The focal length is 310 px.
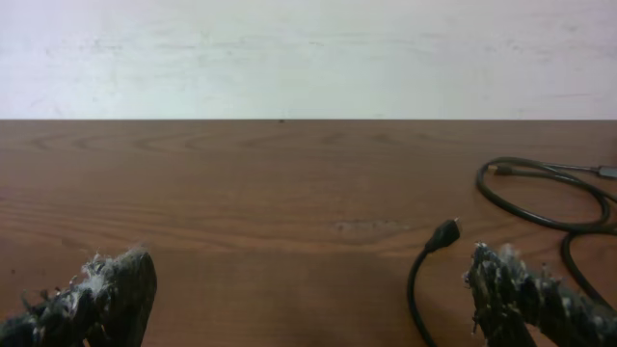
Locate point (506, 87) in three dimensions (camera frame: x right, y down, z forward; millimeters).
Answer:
(364, -154, 561)

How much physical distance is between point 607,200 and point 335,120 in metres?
0.411

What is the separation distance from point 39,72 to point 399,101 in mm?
701

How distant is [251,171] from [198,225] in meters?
0.125

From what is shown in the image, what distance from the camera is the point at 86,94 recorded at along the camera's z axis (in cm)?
62.2

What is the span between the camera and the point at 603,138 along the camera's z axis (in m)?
0.522

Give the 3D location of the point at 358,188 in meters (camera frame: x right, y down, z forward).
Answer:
(0.070, 0.022, 0.420)

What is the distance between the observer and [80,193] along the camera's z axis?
427 mm

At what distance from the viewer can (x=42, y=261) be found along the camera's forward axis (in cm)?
32.4

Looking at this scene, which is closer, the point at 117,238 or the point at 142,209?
the point at 117,238

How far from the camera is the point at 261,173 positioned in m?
0.460

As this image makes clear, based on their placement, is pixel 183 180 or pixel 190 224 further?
pixel 183 180

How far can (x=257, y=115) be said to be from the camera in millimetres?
617

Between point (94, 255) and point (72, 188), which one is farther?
point (72, 188)

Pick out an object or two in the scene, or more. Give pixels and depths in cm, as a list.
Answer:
- plug [445, 232]: 32.8 cm

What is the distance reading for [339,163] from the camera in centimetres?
47.6

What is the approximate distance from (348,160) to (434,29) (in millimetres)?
270

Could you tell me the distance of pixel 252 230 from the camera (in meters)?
0.356
